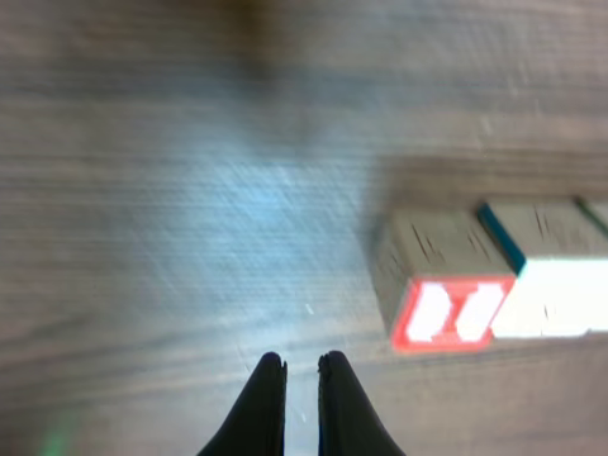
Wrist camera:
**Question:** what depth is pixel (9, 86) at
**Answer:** 0.096 m

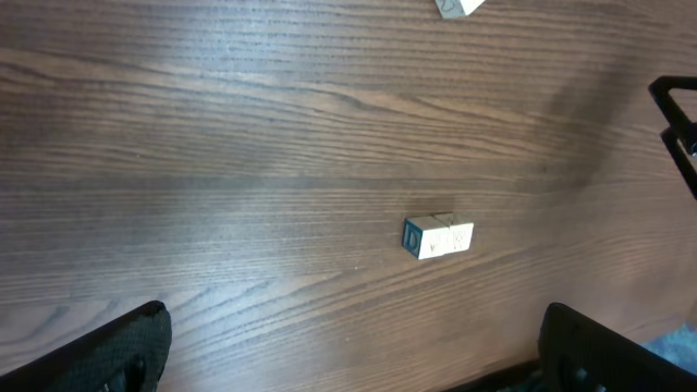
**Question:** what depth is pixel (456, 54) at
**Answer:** 0.305 m

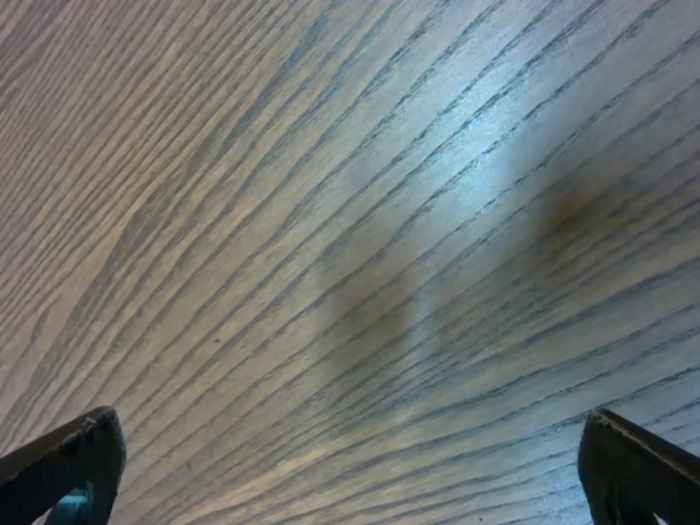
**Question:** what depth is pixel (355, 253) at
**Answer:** 0.162 m

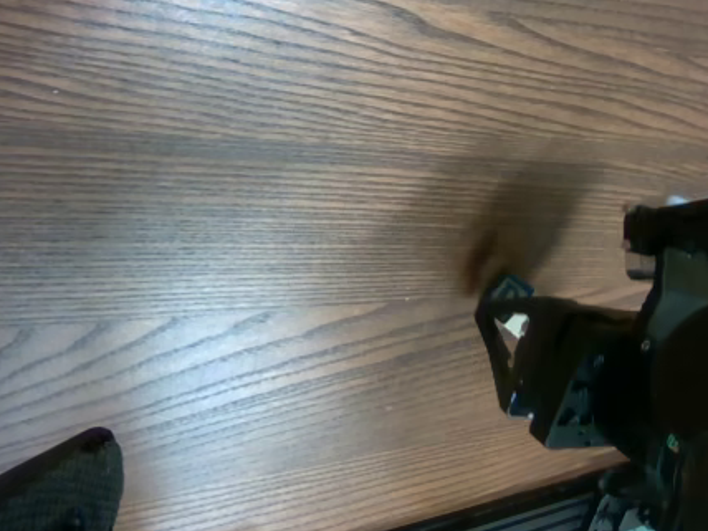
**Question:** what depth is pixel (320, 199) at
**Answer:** 0.275 m

